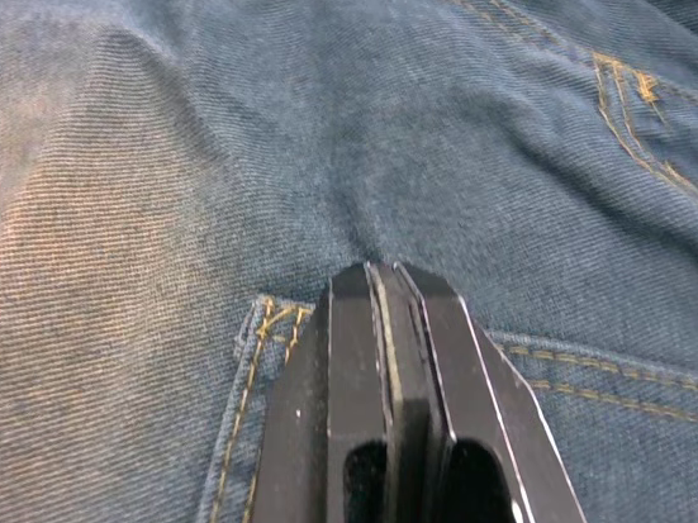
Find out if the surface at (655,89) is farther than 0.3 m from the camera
no

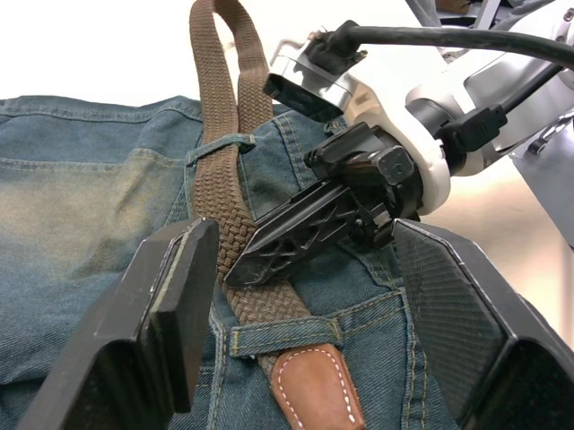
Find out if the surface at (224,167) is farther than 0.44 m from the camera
no

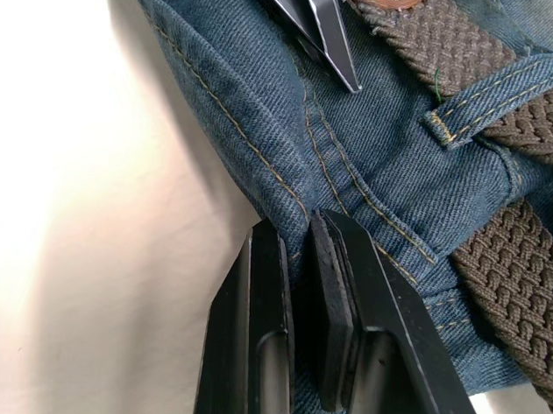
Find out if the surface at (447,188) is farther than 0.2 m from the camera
no

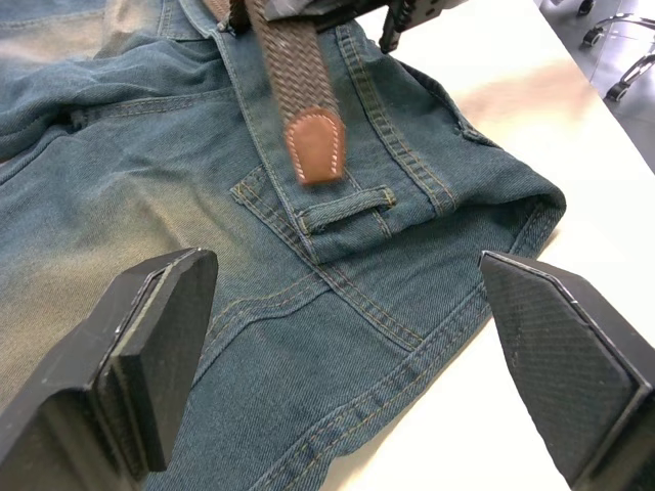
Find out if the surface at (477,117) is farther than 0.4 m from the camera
no

